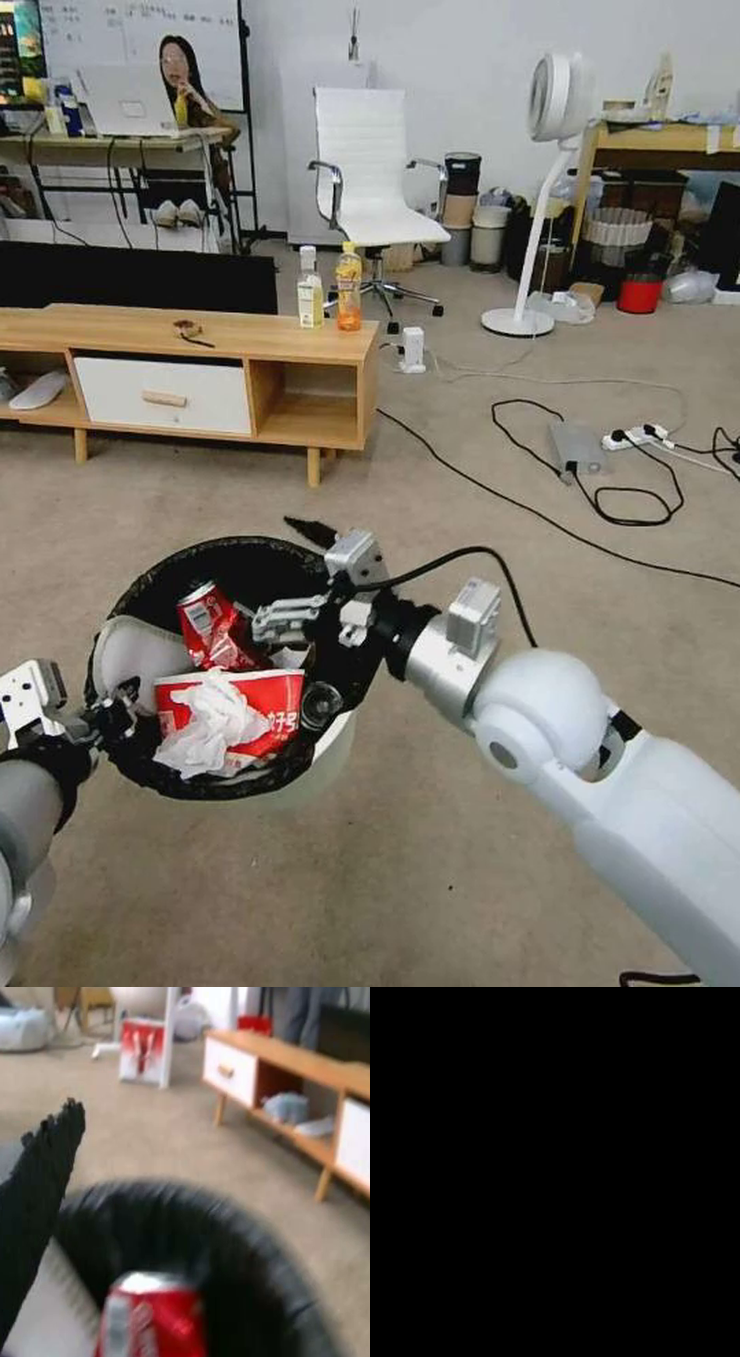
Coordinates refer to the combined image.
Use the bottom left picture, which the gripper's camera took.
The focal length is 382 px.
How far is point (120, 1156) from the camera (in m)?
1.638
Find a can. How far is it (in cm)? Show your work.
Location: (150, 1326)
Edges: (102, 1316), (202, 1319)
Span in the image = sqrt((202 - 102)^2 + (1319 - 1316)^2) = 100 px
Physical span: about 6.1 cm
Depth = focal length * physical span / span in the image = 382 * 6.1 / 100 = 23.3 cm
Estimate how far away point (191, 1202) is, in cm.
22.4
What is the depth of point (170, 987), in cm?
250.7
